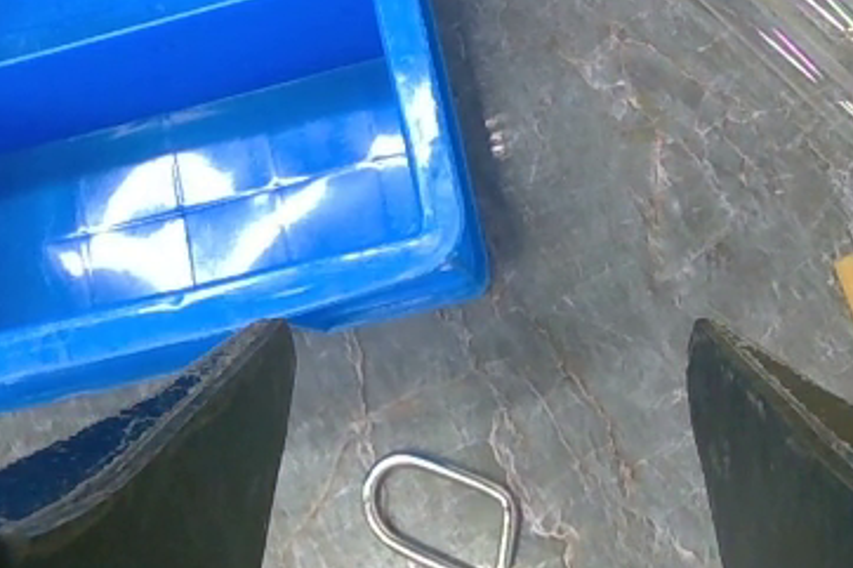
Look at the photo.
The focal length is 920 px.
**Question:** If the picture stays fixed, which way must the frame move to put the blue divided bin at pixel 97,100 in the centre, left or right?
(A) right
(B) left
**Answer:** B

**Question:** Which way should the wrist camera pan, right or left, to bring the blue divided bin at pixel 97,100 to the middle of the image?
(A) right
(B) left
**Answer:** B

